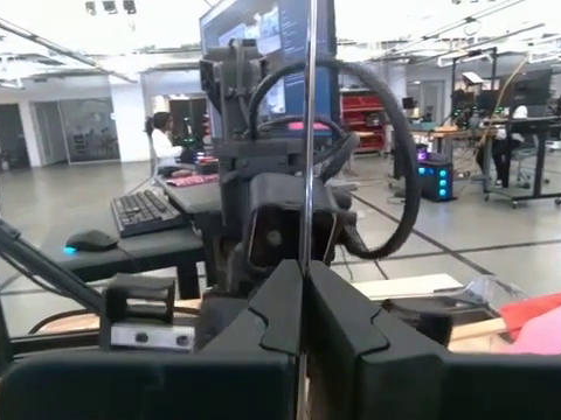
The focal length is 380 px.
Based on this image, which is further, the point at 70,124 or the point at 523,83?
the point at 70,124

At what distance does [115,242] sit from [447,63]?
585.9 cm

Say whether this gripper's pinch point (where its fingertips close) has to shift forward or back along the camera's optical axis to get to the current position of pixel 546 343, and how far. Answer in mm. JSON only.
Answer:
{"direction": "forward", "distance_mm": 273}

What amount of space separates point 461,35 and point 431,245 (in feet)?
11.820

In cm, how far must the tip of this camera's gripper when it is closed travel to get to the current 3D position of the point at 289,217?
9.3

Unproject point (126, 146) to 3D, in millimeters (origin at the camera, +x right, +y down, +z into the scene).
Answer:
(-2138, -884, 5214)

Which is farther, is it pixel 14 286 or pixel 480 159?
pixel 480 159

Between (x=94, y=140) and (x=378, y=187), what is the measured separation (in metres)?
4.029

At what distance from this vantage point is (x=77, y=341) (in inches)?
21.98

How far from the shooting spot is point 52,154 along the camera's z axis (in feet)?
17.002

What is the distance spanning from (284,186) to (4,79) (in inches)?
243.32

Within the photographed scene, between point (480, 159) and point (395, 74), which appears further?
point (395, 74)

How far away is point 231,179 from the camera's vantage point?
26.0cm

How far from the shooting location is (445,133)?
4.940 metres

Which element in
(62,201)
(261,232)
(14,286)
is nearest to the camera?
(261,232)

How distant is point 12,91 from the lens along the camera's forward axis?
4945 mm

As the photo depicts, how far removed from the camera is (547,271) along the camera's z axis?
2.782 meters

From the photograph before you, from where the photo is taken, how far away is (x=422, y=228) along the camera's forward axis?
383.9 cm

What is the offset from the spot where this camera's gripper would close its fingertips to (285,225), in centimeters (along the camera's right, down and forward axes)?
(-0.4, -1.1, 9.4)

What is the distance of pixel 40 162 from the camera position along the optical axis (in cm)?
518.4

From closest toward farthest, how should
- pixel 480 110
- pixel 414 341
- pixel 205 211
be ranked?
pixel 414 341 → pixel 205 211 → pixel 480 110

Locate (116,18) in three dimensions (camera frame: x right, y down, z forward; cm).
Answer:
(-211.2, -246.9, 480.0)

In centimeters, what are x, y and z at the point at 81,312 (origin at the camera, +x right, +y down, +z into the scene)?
(-34.9, 17.9, 65.1)

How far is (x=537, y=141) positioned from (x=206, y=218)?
4.788 metres

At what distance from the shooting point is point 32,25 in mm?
4590

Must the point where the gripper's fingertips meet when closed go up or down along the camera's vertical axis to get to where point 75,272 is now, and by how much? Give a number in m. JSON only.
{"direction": "down", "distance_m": 0.104}

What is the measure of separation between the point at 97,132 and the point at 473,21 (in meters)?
5.410
